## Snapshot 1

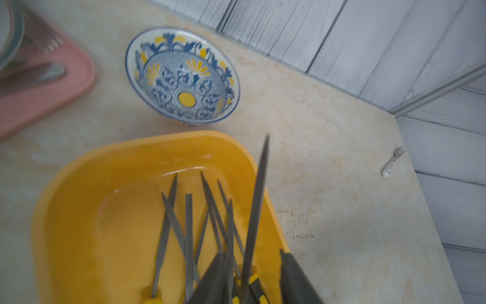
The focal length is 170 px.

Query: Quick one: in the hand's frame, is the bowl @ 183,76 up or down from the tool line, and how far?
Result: Up by 0.076 m.
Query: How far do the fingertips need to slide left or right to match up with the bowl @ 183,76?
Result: Left by 0.088 m.
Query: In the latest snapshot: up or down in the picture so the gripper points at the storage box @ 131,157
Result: Up.
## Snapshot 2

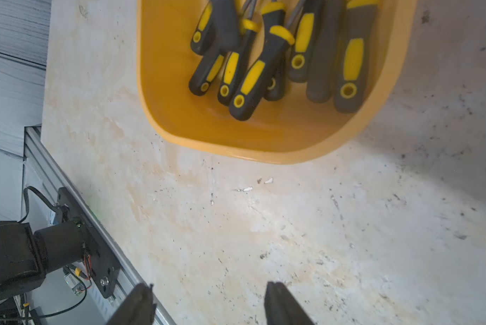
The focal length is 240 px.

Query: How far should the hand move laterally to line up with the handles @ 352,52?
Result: Right by 0.082 m.
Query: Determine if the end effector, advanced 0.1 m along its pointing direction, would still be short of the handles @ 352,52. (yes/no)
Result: No.
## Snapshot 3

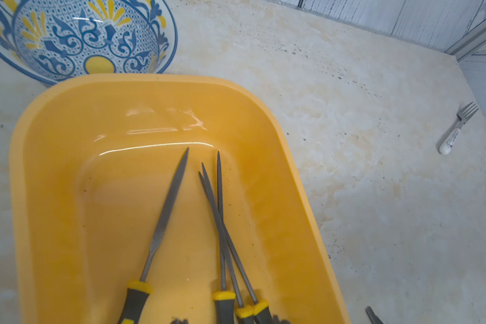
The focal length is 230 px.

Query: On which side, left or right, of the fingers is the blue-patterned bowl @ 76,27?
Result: Left.
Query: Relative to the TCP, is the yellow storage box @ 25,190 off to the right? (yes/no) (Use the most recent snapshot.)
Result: No.
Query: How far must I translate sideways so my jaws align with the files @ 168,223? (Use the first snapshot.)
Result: Left by 0.084 m.
